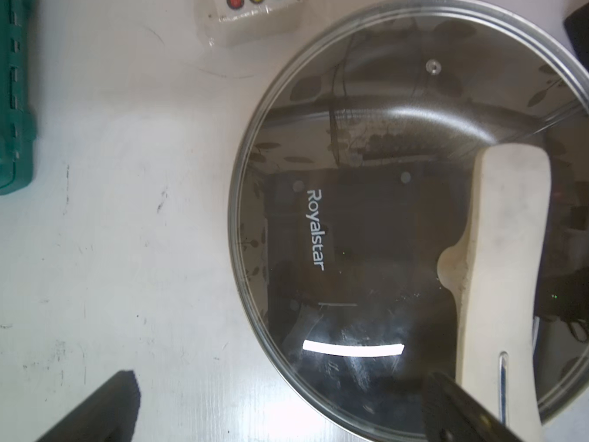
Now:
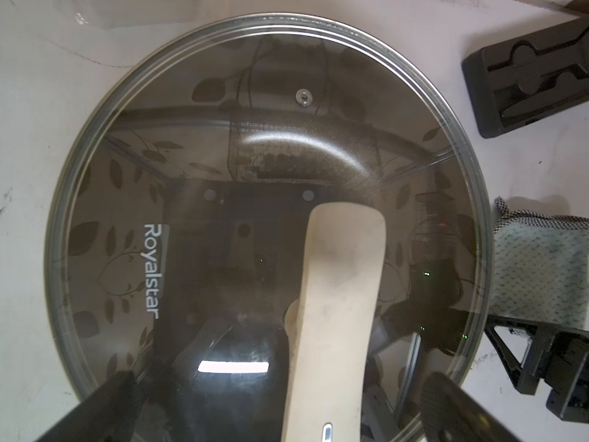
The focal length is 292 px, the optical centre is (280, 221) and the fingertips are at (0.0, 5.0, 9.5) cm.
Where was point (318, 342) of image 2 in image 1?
[492, 273]
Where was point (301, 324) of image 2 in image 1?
[472, 257]
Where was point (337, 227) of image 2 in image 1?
[505, 164]
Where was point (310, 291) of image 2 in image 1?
[483, 225]
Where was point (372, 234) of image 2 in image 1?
[538, 169]
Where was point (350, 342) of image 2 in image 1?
[523, 273]
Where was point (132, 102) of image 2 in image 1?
[275, 101]
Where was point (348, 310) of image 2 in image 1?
[521, 241]
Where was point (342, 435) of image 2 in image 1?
[517, 363]
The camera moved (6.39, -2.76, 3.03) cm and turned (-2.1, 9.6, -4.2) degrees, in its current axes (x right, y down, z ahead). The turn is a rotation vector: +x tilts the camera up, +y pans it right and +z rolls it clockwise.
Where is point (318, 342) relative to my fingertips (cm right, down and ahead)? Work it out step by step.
Match in image 1: (492, 273)
Lens distortion: small
Without the rotation = (492, 273) rotated by (2.1, -9.6, 4.2) degrees = (420, 270)
Parallax in x = 420 - 318 = 102 px
Pixels from centre = 420 - 280 = 140 px
Depth = (focal length * move right - pixels from centre * move ahead) / parallax = (292 * 6.39 - 140 * 3.03) / 102 = (1865.88 - 424.2) / 102 = 1441.68 / 102 = 14.1 cm
Right of the camera: about 1.9 cm
Down from the camera: about 5.5 cm
Offset = (right, down, depth) - fingertips = (1.9, 5.5, 14.1) - (0.0, 5.0, 9.5) = (1.9, 0.5, 4.6) cm
Between the fingers? no
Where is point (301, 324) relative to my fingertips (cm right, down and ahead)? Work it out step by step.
Match in image 1: (472, 257)
Lens distortion: small
Without the rotation = (472, 257) rotated by (2.1, -9.6, 4.2) degrees = (405, 255)
Parallax in x = 405 - 301 = 104 px
Pixels from centre = 405 - 280 = 125 px
Depth = (focal length * move right - pixels from centre * move ahead) / parallax = (292 * 6.39 - 125 * 3.03) / 104 = (1865.88 - 378.75) / 104 = 1487.13 / 104 = 14.3 cm
Right of the camera: about 1.0 cm
Down from the camera: about 4.8 cm
Offset = (right, down, depth) - fingertips = (1.0, 4.8, 14.3) - (0.0, 5.0, 9.5) = (1.0, -0.2, 4.8) cm
Between the fingers? no
